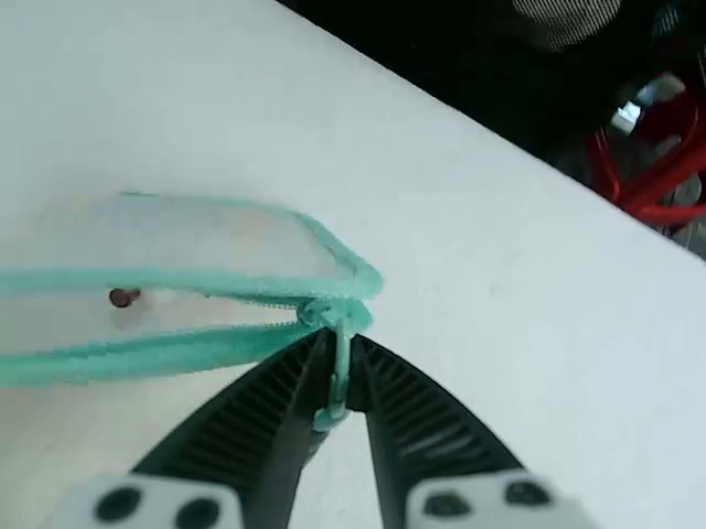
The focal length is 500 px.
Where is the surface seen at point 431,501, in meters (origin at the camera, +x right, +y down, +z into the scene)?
(0.011, 0.037, 0.078)

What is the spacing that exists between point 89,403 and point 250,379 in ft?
0.78

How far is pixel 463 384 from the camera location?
0.35m

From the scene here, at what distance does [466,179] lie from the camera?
1.404ft

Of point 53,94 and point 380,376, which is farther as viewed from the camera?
point 53,94

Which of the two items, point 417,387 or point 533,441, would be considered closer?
point 417,387

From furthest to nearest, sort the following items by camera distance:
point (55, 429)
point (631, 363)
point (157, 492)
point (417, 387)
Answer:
1. point (631, 363)
2. point (55, 429)
3. point (417, 387)
4. point (157, 492)

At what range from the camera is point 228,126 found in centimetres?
38.9

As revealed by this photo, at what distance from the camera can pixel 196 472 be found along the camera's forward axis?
84mm

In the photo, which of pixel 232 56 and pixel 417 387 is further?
pixel 232 56

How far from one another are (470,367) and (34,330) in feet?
0.95

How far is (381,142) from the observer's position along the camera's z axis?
1.378 feet

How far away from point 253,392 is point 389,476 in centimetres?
3.6

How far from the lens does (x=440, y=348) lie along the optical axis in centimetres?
36.1

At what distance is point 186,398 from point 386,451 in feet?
0.83

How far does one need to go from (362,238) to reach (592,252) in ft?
0.67

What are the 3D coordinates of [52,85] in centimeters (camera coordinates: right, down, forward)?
(-22.9, -13.2, 36.5)

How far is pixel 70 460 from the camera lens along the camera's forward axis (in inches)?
11.23

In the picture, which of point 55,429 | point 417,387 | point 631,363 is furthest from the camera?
point 631,363

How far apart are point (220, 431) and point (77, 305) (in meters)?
0.28

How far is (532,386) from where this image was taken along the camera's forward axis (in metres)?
0.37

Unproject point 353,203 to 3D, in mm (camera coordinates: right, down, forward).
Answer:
(-8, -48, 390)

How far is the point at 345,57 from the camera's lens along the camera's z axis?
447mm
